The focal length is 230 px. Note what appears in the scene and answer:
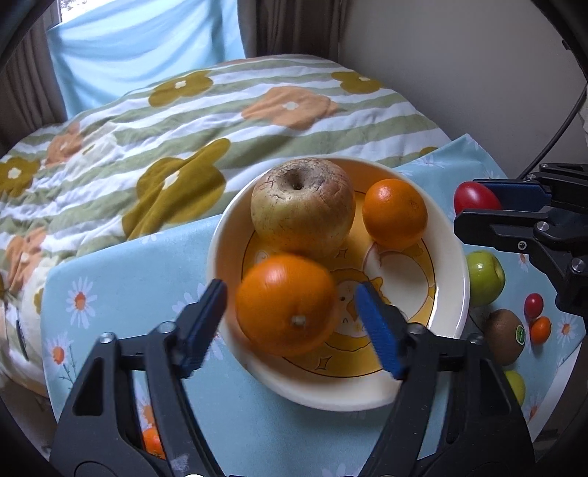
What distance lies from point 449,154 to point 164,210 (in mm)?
531

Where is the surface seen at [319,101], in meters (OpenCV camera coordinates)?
(0.083, -0.384, 0.632)

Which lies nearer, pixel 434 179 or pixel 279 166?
pixel 279 166

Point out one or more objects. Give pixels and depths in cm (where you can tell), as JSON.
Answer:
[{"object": "cherry tomato", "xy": [533, 305]}, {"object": "wrinkled yellow-brown apple", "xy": [302, 208], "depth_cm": 12.6}, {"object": "smaller orange", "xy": [394, 213], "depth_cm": 14.9}, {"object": "bowl", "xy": [228, 242], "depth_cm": 15.3}, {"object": "green apple", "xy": [484, 277]}, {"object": "kiwi", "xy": [505, 341]}]

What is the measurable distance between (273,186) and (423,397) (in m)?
0.130

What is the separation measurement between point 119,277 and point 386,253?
239mm

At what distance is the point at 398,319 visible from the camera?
2.95 inches

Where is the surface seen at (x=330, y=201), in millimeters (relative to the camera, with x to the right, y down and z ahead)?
(22, -13, 127)

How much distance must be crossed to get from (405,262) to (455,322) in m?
0.069

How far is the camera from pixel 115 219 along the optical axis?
400 millimetres

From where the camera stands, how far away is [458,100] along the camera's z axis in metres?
0.593

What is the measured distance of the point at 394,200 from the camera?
0.152 metres

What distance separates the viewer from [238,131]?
0.525m

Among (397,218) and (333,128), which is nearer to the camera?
(397,218)

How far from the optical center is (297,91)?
0.659 m

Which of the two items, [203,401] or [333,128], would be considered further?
[333,128]

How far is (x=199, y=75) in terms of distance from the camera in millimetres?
710

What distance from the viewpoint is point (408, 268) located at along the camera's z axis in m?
0.173
